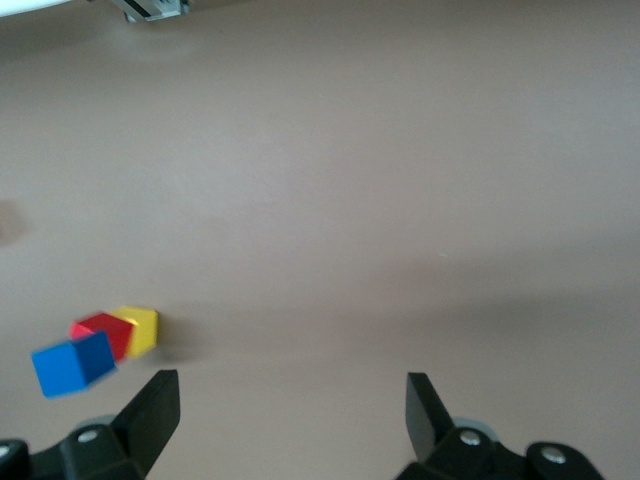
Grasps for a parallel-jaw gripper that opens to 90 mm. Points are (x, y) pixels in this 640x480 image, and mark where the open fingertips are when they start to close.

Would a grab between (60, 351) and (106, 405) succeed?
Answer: No

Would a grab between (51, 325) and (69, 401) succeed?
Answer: Yes

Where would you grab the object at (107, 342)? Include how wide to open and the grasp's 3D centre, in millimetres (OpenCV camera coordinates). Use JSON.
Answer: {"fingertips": [[64, 328], [99, 389]], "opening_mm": 78, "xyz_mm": [-268, 131, 427]}

